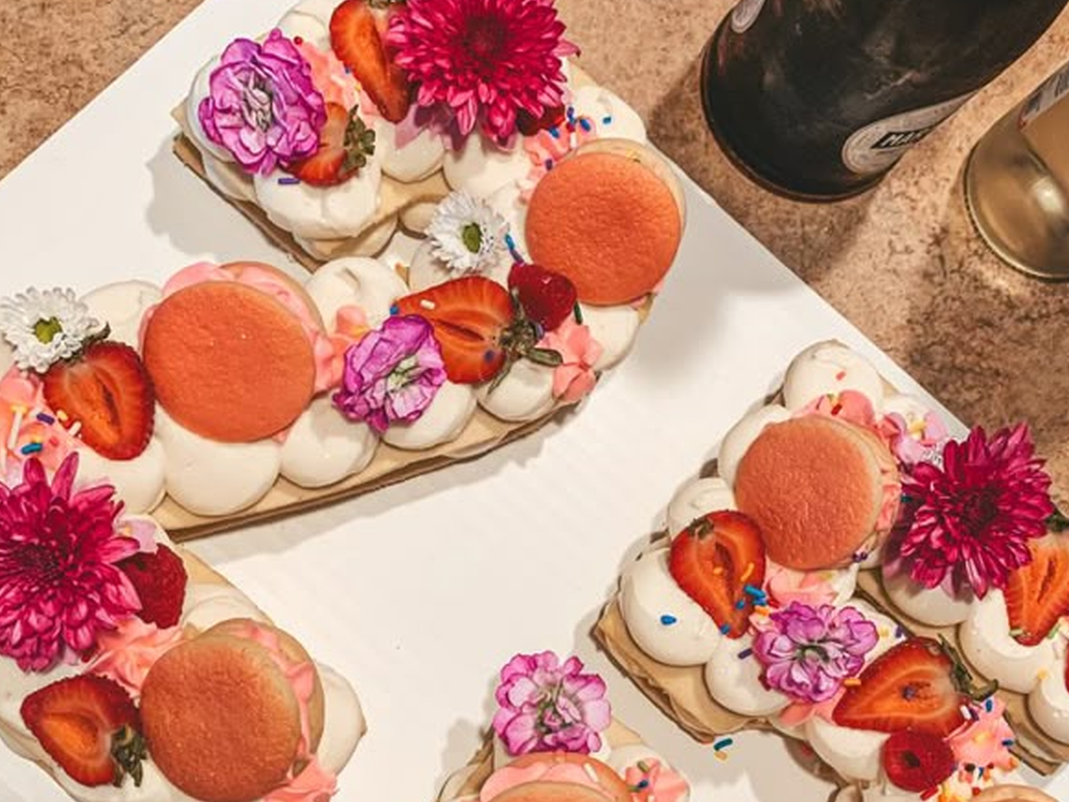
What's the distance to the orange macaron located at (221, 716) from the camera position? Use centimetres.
57.9
